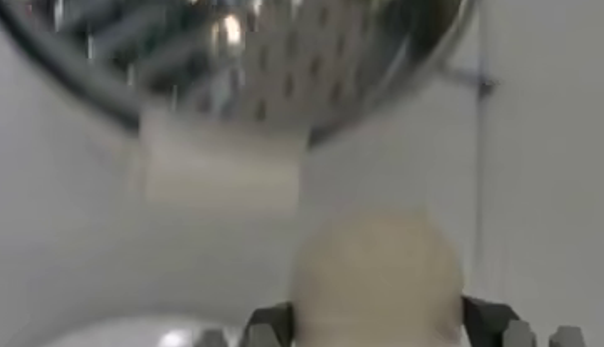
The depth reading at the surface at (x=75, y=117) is 0.444 metres.
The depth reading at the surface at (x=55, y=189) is 0.433 metres.
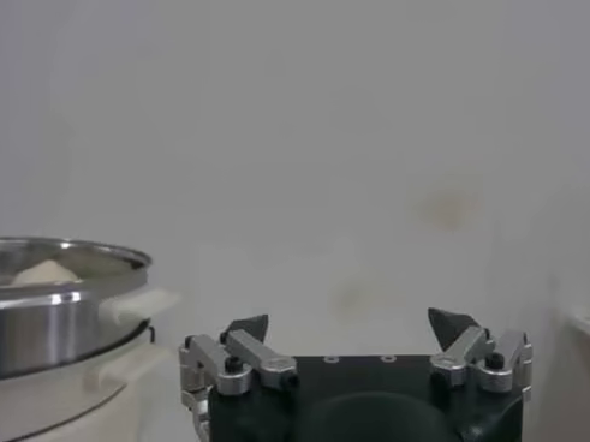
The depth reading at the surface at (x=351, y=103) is 0.705 metres.
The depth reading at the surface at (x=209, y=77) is 0.750 metres.
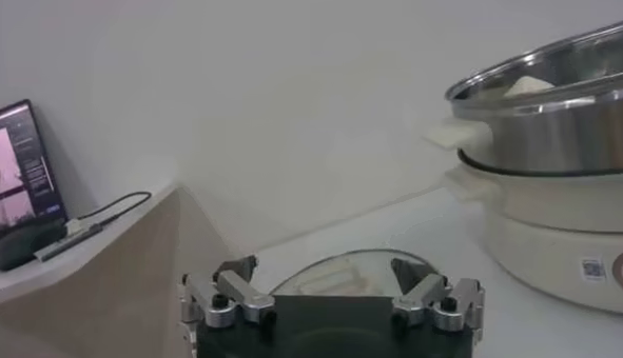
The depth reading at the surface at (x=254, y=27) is 0.647 metres.
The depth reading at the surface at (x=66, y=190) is 0.741 metres.
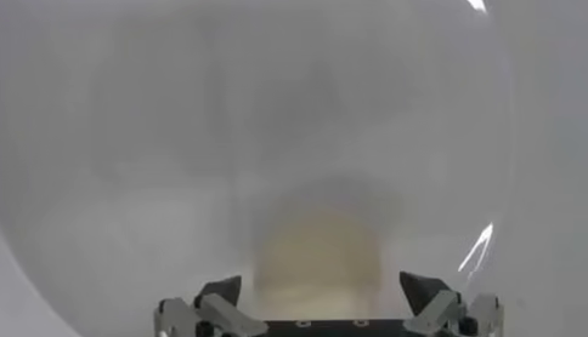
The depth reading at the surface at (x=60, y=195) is 0.214 metres.
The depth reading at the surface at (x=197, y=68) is 0.234 metres.
